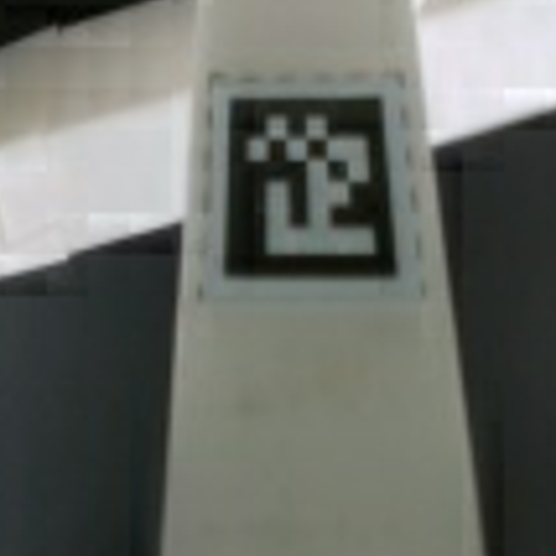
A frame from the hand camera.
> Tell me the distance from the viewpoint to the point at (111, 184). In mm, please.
205 millimeters
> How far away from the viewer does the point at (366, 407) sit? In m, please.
0.084 meters
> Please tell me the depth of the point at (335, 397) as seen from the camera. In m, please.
0.085 meters
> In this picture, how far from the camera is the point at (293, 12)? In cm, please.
11.0 centimeters
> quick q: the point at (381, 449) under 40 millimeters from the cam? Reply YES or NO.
NO
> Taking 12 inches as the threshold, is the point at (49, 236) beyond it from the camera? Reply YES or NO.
NO
